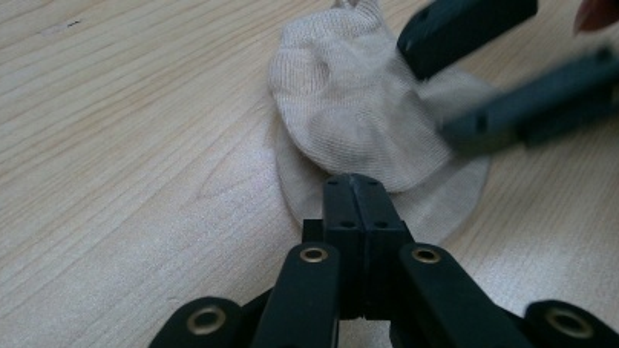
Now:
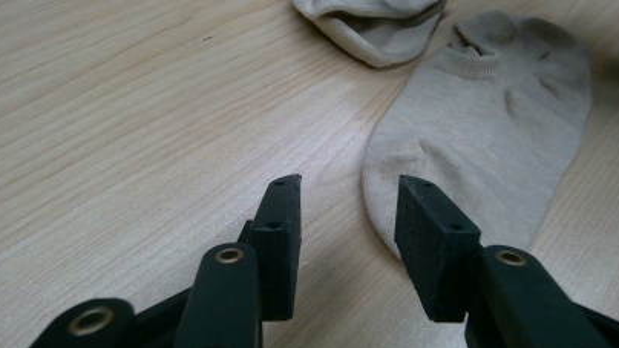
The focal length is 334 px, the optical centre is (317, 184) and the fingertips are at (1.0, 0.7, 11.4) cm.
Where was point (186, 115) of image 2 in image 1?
[34, 121]
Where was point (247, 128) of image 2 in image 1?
[114, 132]
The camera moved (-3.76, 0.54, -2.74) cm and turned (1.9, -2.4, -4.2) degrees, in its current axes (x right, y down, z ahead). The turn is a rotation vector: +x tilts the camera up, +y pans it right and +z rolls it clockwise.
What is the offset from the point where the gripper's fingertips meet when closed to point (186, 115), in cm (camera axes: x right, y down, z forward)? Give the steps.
Same point in image 1: (34, 121)
Lens distortion: small
With the camera's turn undone = (34, 121) rotated by (-1.9, 2.4, 4.2) degrees = (64, 115)
Shift in x = 64 - 186 = -122 px
Pixels from centre = 64 - 317 = -253 px
Depth = (focal length * move right - pixels from centre * move ahead) / shift = (334 * (-3.76) - (-253) * (-2.74)) / (-122) = (-1255.84 - 693.22) / (-122) = -1949.06 / (-122) = 16.0 cm
Right of the camera = (x - centre x) * depth / focal length = (186 - 317) * 16.0 / 334 = -6.3 cm
Down from the camera = (y - centre y) * depth / focal length = (115 - 184) * 16.0 / 334 = -3.3 cm
Offset = (right, down, depth) - fingertips = (-6.3, -3.3, 16.0) - (1.0, 0.7, 11.4) = (-7.3, -4.0, 4.6) cm
Between the fingers? no
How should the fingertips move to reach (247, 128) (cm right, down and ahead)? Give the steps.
Same point in image 1: (114, 132)
Lens distortion: small
With the camera's turn undone = (114, 132) rotated by (-1.9, 2.4, 4.2) degrees = (137, 131)
Shift in x = 137 - 247 = -110 px
Pixels from centre = 137 - 317 = -180 px
Depth = (focal length * move right - pixels from centre * move ahead) / shift = (334 * (-3.76) - (-180) * (-2.74)) / (-110) = (-1255.84 - 493.2) / (-110) = -1749.04 / (-110) = 15.9 cm
Right of the camera = (x - centre x) * depth / focal length = (247 - 317) * 15.9 / 334 = -3.3 cm
Down from the camera = (y - centre y) * depth / focal length = (128 - 184) * 15.9 / 334 = -2.7 cm
Offset = (right, down, depth) - fingertips = (-3.3, -2.7, 15.9) - (1.0, 0.7, 11.4) = (-4.3, -3.4, 4.5) cm
Between the fingers? no
